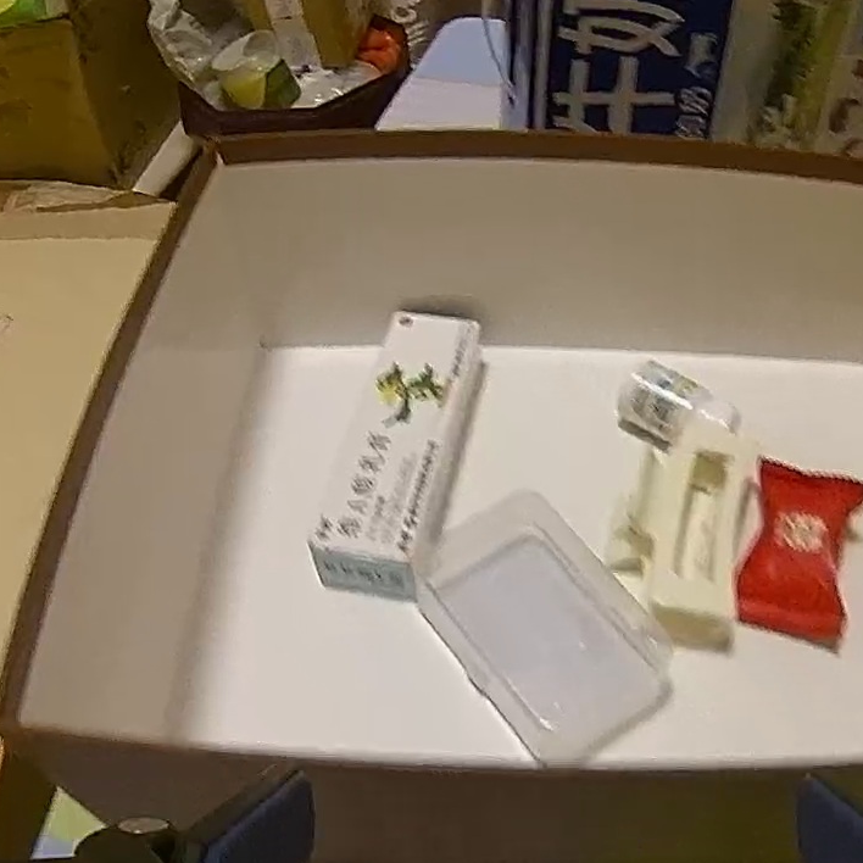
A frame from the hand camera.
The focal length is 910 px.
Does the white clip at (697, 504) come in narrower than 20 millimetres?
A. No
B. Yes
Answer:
A. No
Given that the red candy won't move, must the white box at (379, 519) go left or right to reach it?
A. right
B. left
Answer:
A. right
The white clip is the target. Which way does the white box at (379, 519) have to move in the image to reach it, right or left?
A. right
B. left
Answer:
A. right
